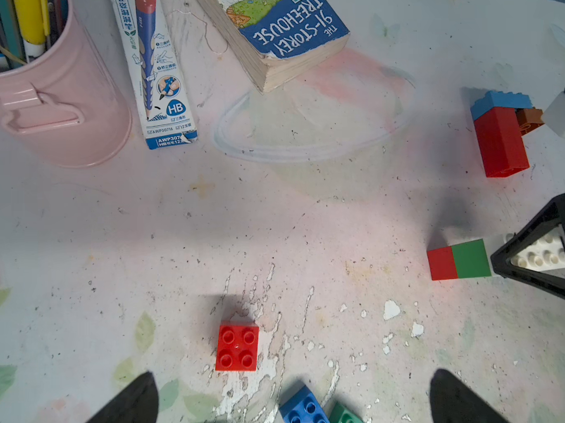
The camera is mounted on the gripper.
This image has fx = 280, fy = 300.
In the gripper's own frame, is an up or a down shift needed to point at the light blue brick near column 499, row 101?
Up
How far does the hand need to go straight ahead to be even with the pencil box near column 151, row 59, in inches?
Approx. 10.0 inches
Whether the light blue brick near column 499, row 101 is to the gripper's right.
Yes
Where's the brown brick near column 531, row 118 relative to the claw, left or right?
Right
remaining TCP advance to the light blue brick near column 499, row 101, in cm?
Approx. 31.3 centimeters
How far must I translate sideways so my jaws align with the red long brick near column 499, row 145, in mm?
253 millimeters to the right
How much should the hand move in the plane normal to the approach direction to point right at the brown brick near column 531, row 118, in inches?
12.0 inches to the right and 1.3 inches up
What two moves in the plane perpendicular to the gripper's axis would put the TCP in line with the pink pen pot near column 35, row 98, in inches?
6.2 inches to the left and 2.9 inches up
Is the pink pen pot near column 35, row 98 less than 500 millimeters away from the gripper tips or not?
Yes
